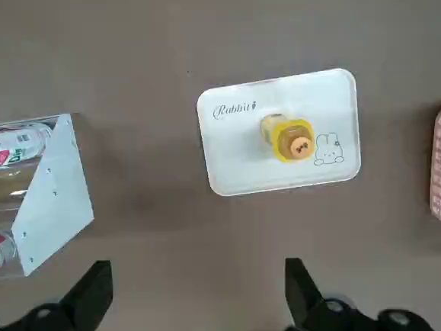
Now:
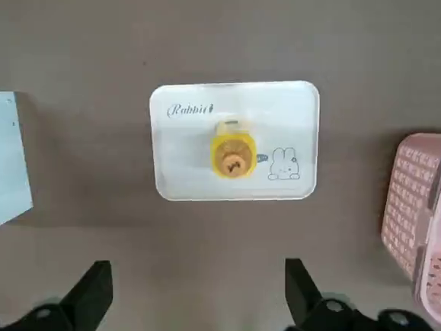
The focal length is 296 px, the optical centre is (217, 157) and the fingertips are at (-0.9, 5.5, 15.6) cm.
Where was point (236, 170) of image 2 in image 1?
[304, 150]
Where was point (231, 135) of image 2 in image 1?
[289, 122]
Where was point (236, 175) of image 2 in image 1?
[302, 156]
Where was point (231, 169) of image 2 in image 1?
[299, 150]
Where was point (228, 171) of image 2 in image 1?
[296, 153]
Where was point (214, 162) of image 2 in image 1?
[277, 148]
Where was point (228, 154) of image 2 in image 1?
[295, 137]
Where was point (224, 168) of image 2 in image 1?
[292, 151]
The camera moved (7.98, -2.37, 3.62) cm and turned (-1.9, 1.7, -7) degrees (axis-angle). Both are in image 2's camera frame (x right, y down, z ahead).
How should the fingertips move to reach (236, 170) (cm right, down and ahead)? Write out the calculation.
Match in image 1: (304, 150)
Lens distortion: small
Corrected for the turn = (304, 150) rotated by (1.9, -1.7, 7) degrees = (295, 150)
Disparity in x = 295 - 236 = 59 px
Pixels from centre = 295 - 217 = 78 px
Depth = (focal length * move right - pixels from centre * move ahead) / disparity = (296 * 7.98 - 78 * 3.62) / 59 = (2362.08 - 282.36) / 59 = 2079.72 / 59 = 35.2 cm
Right of the camera = (x - centre x) * depth / focal length = (236 - 217) * 35.2 / 296 = 2.3 cm
Down from the camera = (y - centre y) * depth / focal length = (170 - 157) * 35.2 / 296 = 1.5 cm
Offset = (right, down, depth) - fingertips = (2.3, 1.5, 35.2) - (-0.9, 5.5, 15.6) = (3.2, -4.0, 19.6) cm
Would the fingertips close on that exact spot? no
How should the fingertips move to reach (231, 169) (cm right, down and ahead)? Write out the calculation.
Match in image 1: (299, 150)
Lens distortion: small
Corrected for the turn = (299, 150) rotated by (1.9, -1.7, 7) degrees = (291, 150)
Disparity in x = 291 - 231 = 60 px
Pixels from centre = 291 - 217 = 74 px
Depth = (focal length * move right - pixels from centre * move ahead) / disparity = (296 * 7.98 - 74 * 3.62) / 60 = (2362.08 - 267.88) / 60 = 2094.2 / 60 = 34.9 cm
Right of the camera = (x - centre x) * depth / focal length = (231 - 217) * 34.9 / 296 = 1.7 cm
Down from the camera = (y - centre y) * depth / focal length = (169 - 157) * 34.9 / 296 = 1.4 cm
Offset = (right, down, depth) - fingertips = (1.7, 1.4, 34.9) - (-0.9, 5.5, 15.6) = (2.6, -4.1, 19.3) cm
Would the fingertips close on that exact spot? no
